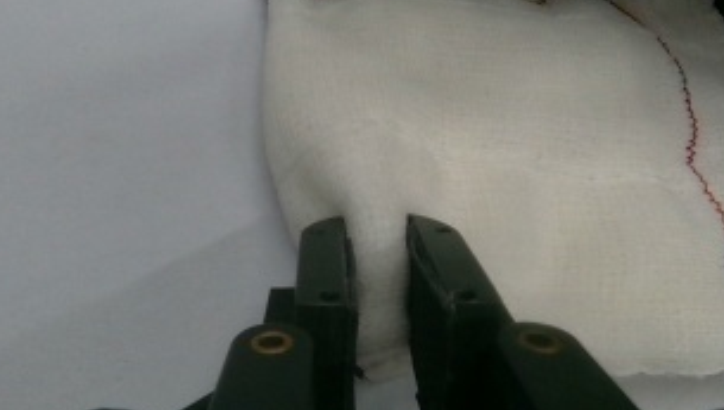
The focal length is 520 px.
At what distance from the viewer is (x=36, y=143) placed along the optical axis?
0.114 m

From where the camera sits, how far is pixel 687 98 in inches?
6.59

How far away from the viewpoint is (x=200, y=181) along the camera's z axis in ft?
0.396

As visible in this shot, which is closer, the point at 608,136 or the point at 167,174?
the point at 167,174

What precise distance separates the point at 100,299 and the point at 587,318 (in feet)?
0.326

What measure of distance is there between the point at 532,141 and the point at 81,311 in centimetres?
11.1

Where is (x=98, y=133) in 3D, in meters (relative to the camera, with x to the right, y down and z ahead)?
(-0.063, -0.017, 0.120)

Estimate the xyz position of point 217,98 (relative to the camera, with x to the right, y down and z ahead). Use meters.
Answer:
(-0.038, -0.028, 0.133)

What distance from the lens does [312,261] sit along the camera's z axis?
0.264 feet

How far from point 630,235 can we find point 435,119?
0.168 ft

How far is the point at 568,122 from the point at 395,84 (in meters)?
0.051

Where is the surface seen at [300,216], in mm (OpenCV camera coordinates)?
(-13, 2, 102)

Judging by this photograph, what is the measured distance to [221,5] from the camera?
0.490 feet

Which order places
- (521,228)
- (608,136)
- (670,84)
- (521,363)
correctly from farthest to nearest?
(670,84) → (608,136) → (521,228) → (521,363)

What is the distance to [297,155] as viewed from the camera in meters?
0.101

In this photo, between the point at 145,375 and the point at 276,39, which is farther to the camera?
the point at 276,39

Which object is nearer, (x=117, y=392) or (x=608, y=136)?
(x=117, y=392)

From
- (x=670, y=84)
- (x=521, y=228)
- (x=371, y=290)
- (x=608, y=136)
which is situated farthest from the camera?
(x=670, y=84)

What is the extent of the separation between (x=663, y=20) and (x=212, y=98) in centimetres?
15.3

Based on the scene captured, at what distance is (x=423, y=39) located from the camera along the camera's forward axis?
14.1 centimetres

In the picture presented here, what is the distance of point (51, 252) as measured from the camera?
10.4cm

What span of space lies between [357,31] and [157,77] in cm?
5.3

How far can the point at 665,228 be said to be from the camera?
0.127m
